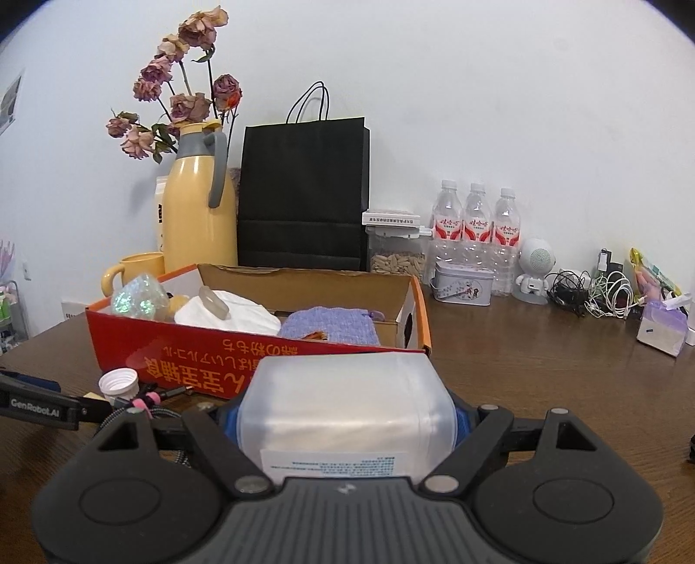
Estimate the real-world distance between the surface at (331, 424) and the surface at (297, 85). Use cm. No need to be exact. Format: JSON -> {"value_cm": 75}
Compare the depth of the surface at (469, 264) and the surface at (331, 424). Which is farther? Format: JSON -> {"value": "surface at (469, 264)"}
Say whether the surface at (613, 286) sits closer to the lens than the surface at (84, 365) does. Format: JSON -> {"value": false}
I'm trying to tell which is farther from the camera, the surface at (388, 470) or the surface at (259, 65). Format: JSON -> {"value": "surface at (259, 65)"}
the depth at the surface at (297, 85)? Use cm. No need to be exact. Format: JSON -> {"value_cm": 59}
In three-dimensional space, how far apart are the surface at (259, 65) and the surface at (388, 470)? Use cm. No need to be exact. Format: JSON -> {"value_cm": 84}
